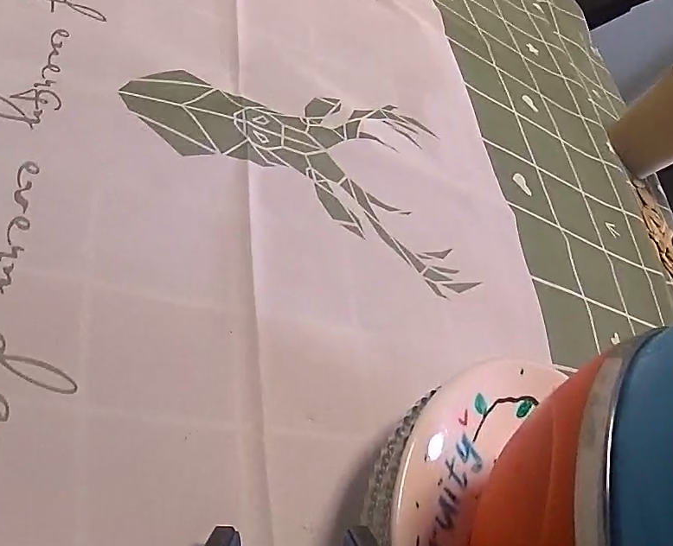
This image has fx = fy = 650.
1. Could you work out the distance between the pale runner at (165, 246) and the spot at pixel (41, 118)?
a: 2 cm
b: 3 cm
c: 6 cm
c
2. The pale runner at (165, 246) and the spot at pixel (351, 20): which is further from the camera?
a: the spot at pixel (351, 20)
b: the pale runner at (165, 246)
a
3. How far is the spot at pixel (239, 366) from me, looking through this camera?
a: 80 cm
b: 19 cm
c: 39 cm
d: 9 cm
b
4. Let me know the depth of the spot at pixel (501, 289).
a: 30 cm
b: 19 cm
a
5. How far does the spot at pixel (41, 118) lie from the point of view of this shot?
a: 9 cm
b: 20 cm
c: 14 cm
b
